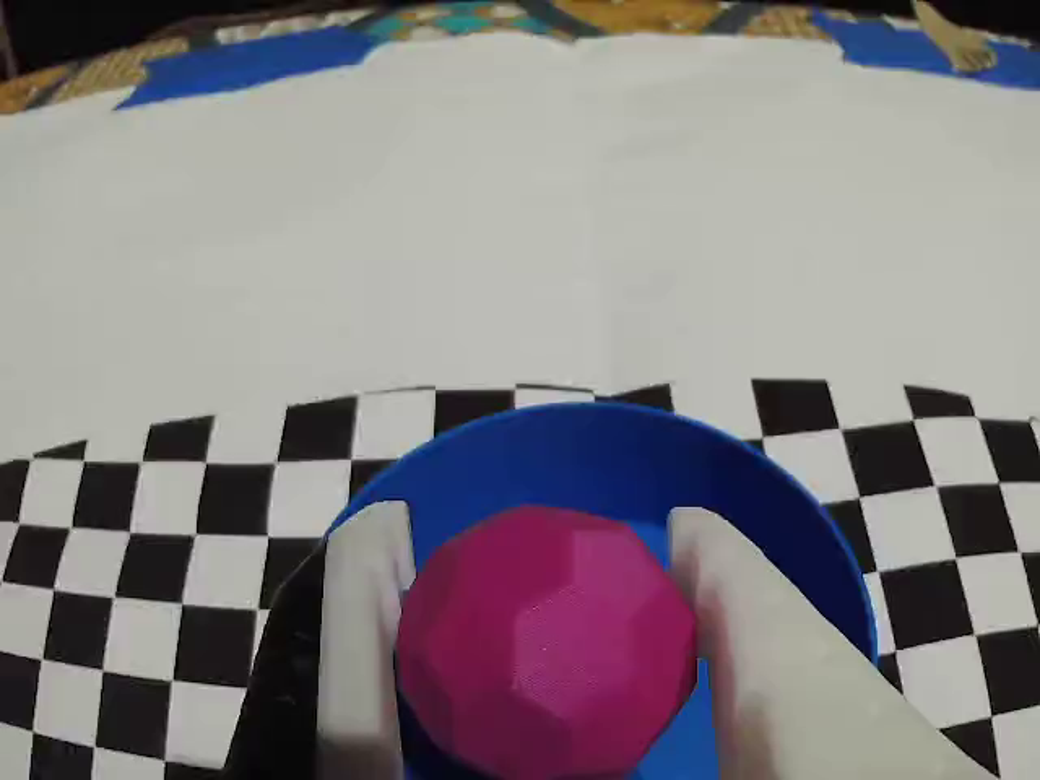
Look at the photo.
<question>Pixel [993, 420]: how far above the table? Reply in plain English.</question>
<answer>Pixel [993, 420] is 0.0 cm above the table.</answer>
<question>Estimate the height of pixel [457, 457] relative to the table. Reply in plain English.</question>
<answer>Pixel [457, 457] is 3.2 cm above the table.</answer>
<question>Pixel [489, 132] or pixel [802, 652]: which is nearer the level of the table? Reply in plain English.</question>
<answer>The one that's lower is pixel [489, 132].</answer>
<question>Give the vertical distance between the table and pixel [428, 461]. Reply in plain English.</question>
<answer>Measured up from the table, pixel [428, 461] is at 3.5 cm.</answer>
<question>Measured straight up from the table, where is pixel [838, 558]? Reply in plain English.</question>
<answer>Relative to the table, the height of pixel [838, 558] is 4.1 cm.</answer>
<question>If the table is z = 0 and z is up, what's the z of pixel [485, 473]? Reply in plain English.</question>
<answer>Measured up from the table, pixel [485, 473] is at 2.4 cm.</answer>
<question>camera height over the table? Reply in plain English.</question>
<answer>The camera is 17.4 cm above the table.</answer>
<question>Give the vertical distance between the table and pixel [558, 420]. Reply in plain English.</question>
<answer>Pixel [558, 420] is 3.6 cm above the table.</answer>
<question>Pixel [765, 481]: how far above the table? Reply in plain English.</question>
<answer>Relative to the table, the height of pixel [765, 481] is 3.7 cm.</answer>
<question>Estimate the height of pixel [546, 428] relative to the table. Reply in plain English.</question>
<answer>Pixel [546, 428] is 3.3 cm above the table.</answer>
